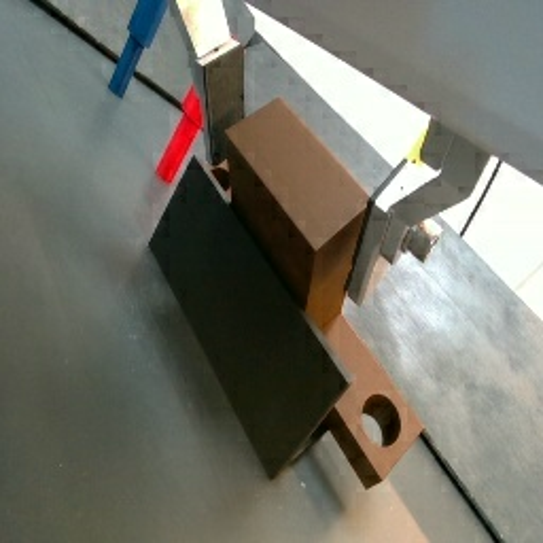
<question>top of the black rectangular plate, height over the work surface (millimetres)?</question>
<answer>46 mm</answer>
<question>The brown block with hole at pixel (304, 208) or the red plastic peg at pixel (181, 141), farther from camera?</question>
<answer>the red plastic peg</answer>
